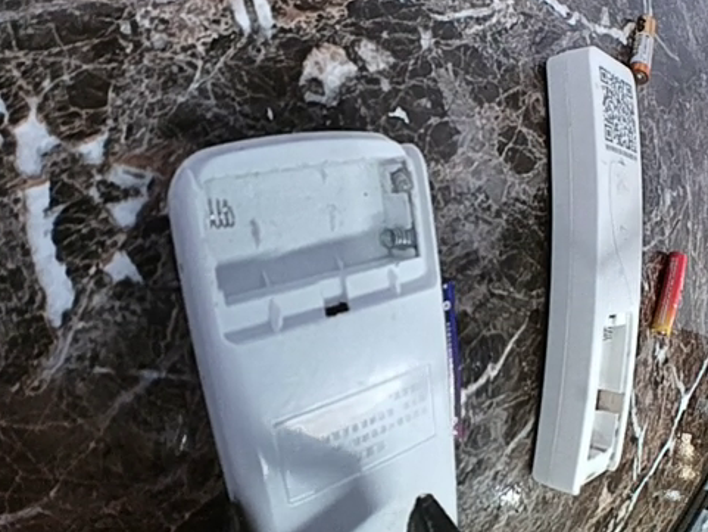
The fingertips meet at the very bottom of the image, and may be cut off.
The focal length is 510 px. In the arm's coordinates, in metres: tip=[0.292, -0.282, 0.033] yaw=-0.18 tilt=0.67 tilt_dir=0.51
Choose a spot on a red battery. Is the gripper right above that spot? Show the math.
Red battery: pixel (673, 285)
Going straight down, the gripper lands at: (325, 519)
Offset right in the picture: about 0.204 m
Offset up in the picture: about 0.035 m
Picture right, in the arm's axes = (cos(yaw), sin(yaw)) = (cos(-0.18), sin(-0.18)) = (0.984, -0.179)
Picture up, in the arm's axes = (-sin(yaw), cos(yaw)) = (0.179, 0.984)
Move = offset right * picture right + offset up * picture up = 0.204 * (0.984, -0.179) + 0.035 * (0.179, 0.984) = (0.207, -0.002) m
New position = tip + move = (0.292, -0.282) + (0.207, -0.002) = (0.499, -0.284) m
Distance to move = sqrt(0.207^2 + (-0.002)^2) = 0.207 m
Lined up (within 0.02 m)? 0.207 >= 0.02, so no
